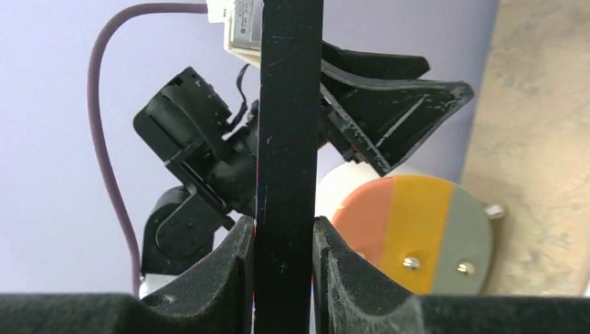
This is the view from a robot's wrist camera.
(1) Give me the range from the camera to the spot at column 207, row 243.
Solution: Approx. 325 millimeters.
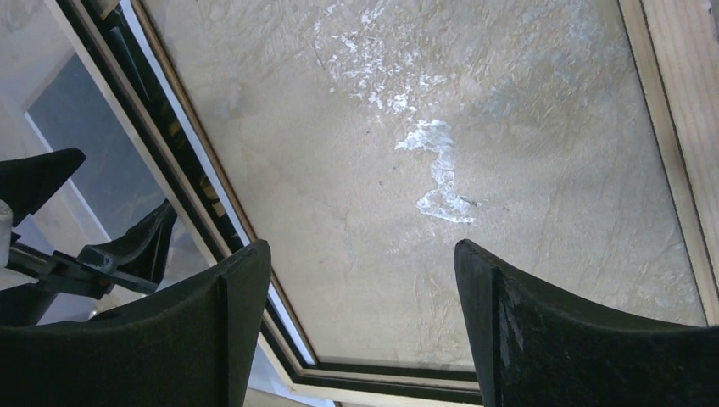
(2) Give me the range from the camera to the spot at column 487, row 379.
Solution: Approx. 111 millimeters.
